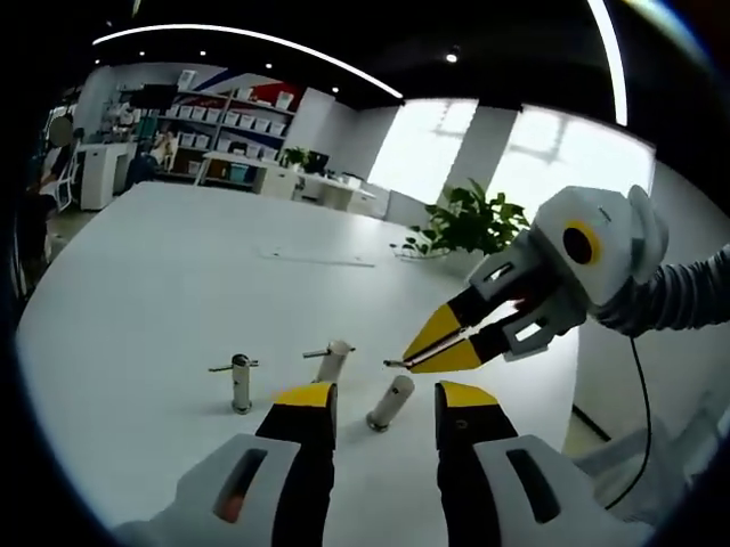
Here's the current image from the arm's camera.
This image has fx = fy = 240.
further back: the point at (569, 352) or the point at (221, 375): the point at (569, 352)
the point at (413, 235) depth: 135.3 cm
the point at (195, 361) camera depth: 17.4 cm
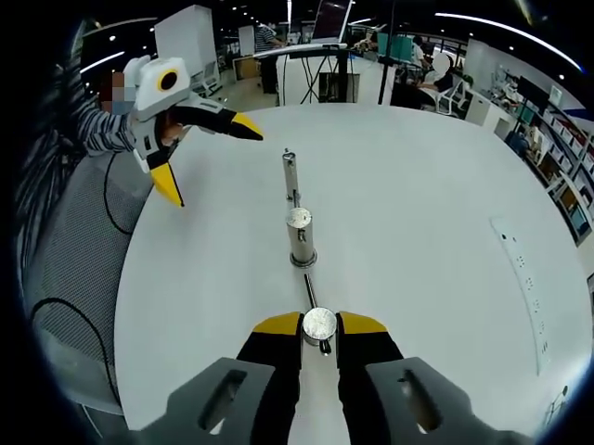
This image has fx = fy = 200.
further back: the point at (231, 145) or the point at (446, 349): the point at (231, 145)
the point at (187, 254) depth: 19.9 cm
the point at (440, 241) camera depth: 20.4 cm
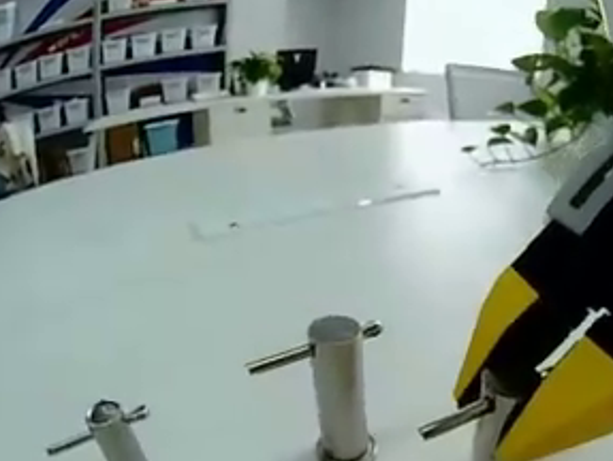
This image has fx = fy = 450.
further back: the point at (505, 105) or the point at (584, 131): the point at (505, 105)
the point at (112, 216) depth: 56.6 cm
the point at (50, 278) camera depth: 39.9 cm
